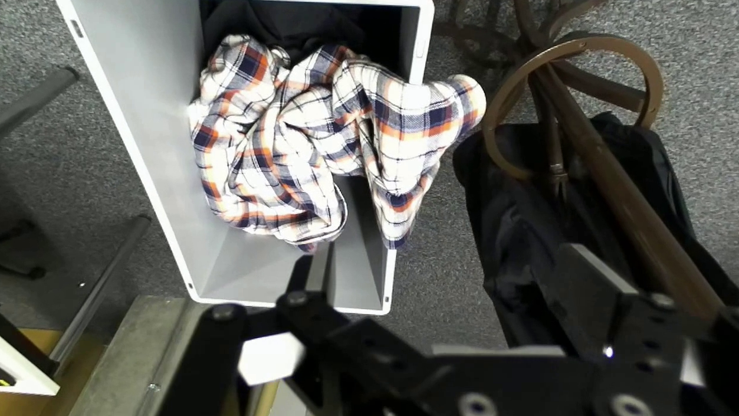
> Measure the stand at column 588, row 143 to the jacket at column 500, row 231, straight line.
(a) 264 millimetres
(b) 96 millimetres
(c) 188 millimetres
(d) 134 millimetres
(c) 188 millimetres
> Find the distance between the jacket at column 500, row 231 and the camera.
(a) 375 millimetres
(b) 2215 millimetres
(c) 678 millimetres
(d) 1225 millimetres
(c) 678 millimetres
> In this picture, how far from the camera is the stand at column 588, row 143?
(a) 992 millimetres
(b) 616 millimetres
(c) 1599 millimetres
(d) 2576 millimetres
(b) 616 millimetres
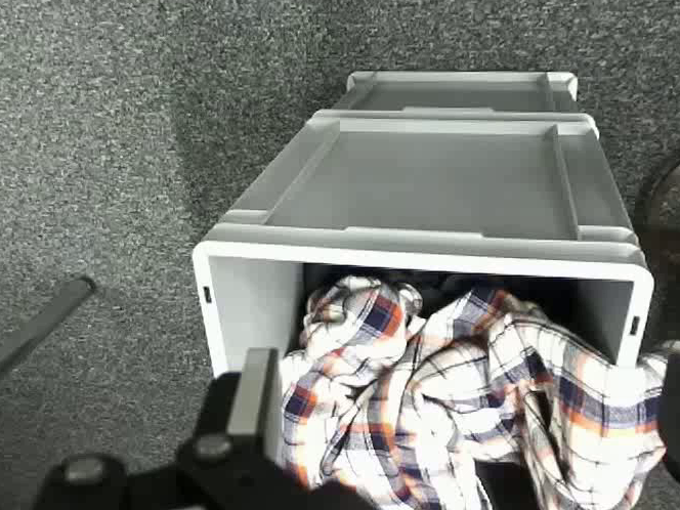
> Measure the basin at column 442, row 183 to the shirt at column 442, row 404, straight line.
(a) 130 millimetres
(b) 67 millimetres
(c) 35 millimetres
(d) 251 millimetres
(d) 251 millimetres
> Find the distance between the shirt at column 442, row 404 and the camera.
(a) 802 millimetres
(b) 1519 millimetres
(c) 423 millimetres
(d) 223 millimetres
(a) 802 millimetres
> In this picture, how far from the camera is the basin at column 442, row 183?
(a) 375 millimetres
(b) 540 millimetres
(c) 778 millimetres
(c) 778 millimetres
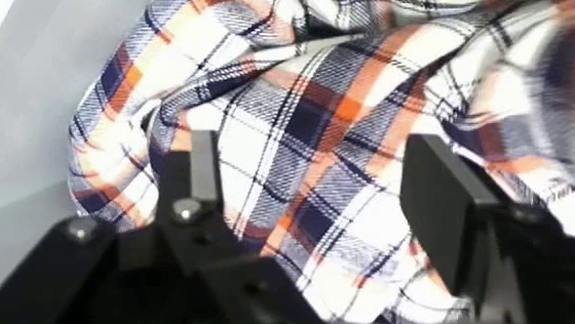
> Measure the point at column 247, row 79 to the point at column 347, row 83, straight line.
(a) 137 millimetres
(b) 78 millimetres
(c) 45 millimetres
(b) 78 millimetres
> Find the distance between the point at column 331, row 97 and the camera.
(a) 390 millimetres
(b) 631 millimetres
(a) 390 millimetres
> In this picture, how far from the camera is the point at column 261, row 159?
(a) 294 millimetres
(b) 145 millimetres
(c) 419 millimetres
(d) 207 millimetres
(c) 419 millimetres
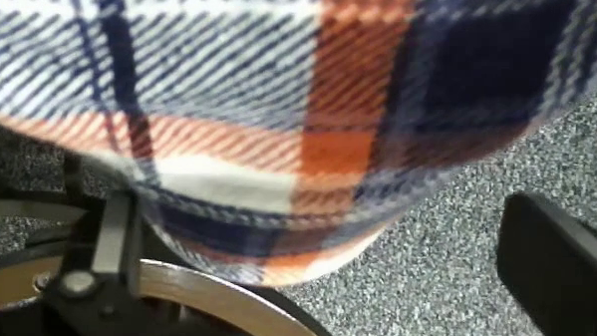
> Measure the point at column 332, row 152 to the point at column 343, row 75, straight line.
18 millimetres
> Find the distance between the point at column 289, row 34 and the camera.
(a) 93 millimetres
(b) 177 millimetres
(a) 93 millimetres
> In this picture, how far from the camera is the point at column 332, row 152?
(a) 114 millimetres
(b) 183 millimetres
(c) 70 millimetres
(a) 114 millimetres
